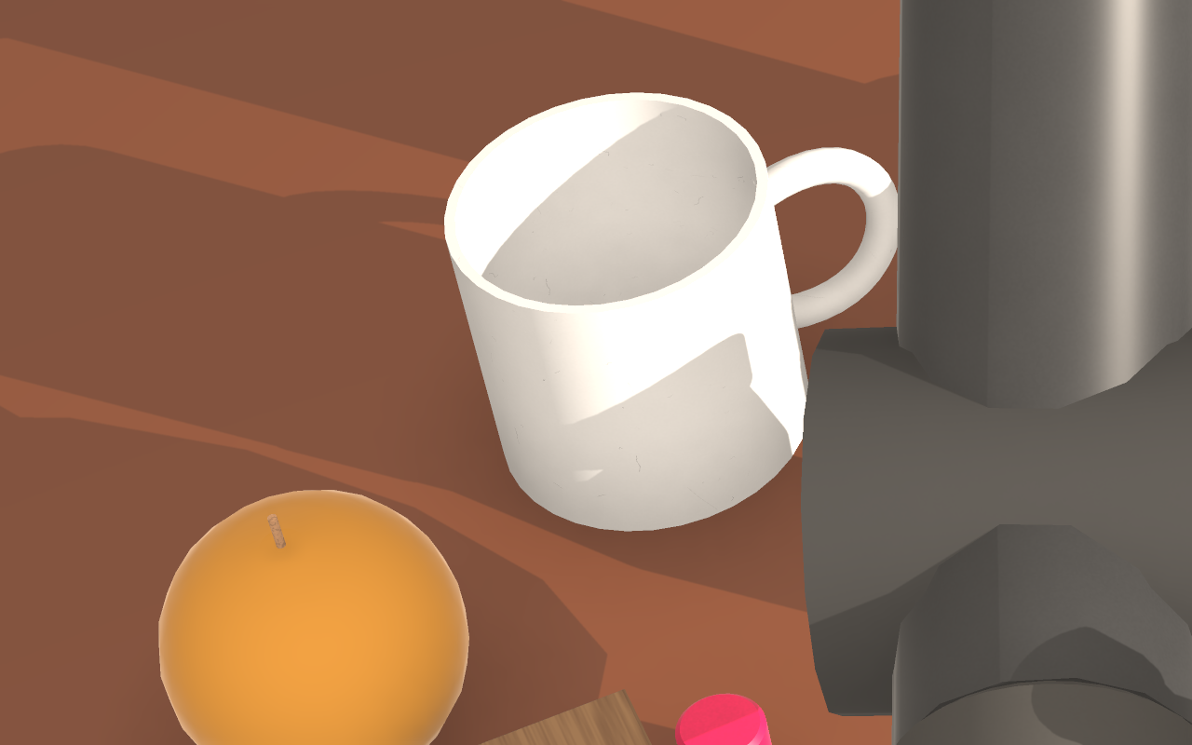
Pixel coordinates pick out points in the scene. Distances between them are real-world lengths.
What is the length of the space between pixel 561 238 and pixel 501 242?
0.024 metres

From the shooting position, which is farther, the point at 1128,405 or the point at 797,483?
the point at 797,483

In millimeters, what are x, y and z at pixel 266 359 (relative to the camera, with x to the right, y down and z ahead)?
(-98, -4, 1166)

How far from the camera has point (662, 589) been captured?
1.070 meters

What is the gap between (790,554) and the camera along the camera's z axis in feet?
3.514

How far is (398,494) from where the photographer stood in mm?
1115

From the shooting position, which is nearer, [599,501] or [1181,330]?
[1181,330]

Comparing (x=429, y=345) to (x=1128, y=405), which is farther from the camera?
(x=429, y=345)

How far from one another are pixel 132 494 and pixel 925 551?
345 millimetres

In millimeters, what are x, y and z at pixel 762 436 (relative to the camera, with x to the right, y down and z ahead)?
(46, 18, 1081)

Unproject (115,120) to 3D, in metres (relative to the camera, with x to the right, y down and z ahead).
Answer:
(-0.154, -0.081, 1.261)

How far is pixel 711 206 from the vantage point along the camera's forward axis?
1108 mm

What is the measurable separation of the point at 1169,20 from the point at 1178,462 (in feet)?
0.317

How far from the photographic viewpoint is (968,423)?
86.0 centimetres

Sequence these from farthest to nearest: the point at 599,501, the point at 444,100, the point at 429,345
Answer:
the point at 444,100
the point at 429,345
the point at 599,501

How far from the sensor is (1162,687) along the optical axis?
83.1 cm

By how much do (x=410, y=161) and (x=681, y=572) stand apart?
20.6 cm

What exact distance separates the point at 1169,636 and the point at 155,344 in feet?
1.403

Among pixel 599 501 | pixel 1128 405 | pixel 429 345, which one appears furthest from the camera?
pixel 429 345

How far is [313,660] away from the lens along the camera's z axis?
98.7 centimetres

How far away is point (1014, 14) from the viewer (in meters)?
0.850

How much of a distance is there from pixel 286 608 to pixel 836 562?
0.604ft

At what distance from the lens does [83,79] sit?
128.0 cm
